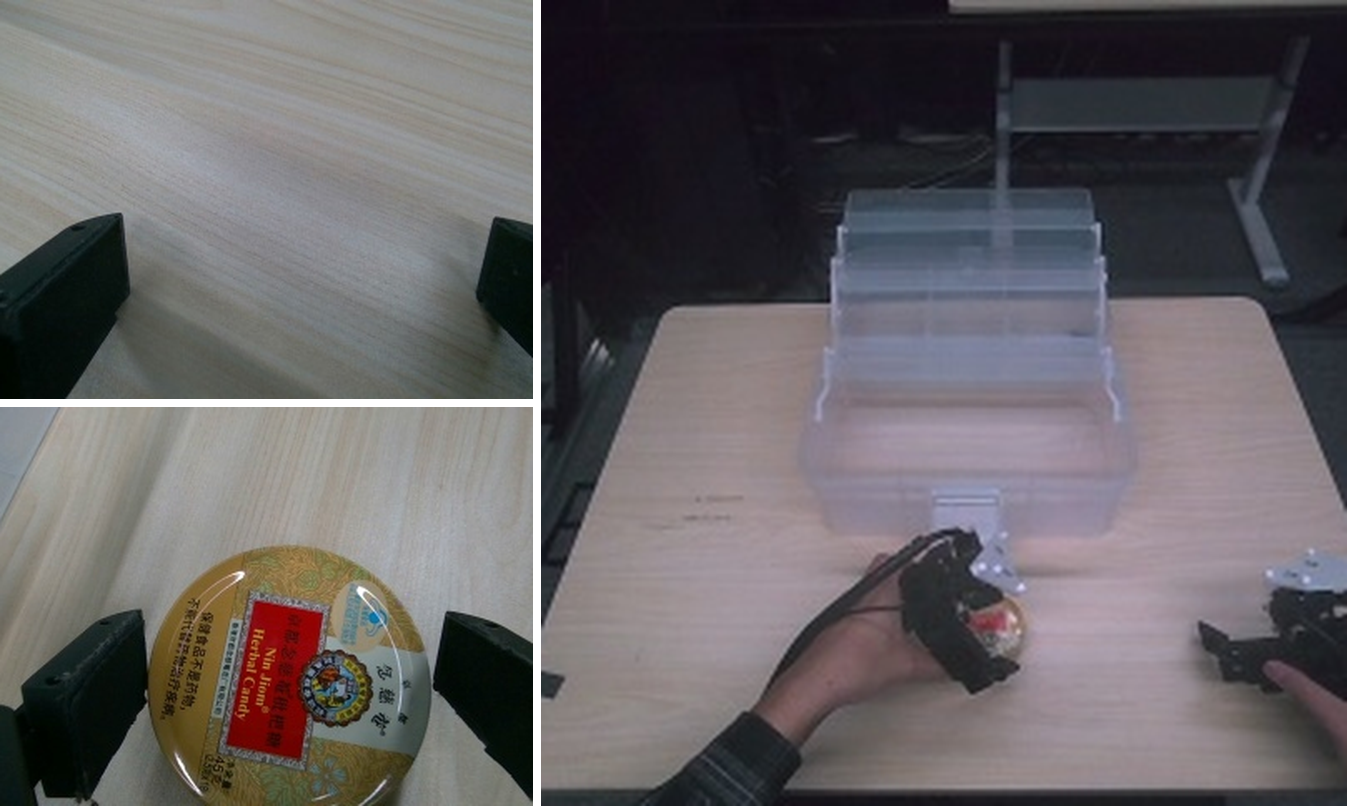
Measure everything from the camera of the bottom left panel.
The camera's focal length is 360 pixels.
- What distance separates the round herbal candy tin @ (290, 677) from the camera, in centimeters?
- The camera is 8.9 centimeters from the round herbal candy tin @ (290, 677).
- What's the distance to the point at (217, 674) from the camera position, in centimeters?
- It's 8.9 centimeters away.
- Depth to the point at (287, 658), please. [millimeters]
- About 90 millimeters.
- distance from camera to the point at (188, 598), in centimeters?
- Around 9.3 centimeters.
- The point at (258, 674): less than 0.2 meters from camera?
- Yes.
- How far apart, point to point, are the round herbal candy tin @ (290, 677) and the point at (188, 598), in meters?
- They're about 0.033 meters apart.
